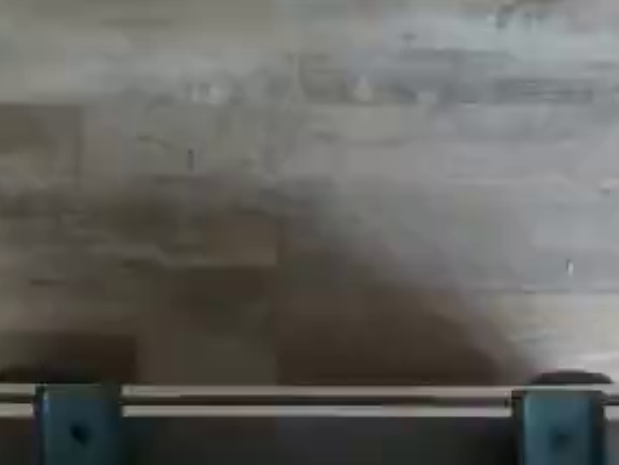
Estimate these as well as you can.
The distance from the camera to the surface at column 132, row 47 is 994 mm.
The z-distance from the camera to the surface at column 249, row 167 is 1002 mm.
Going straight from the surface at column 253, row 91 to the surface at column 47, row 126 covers 160 mm.
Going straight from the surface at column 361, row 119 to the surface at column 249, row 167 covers 93 mm.
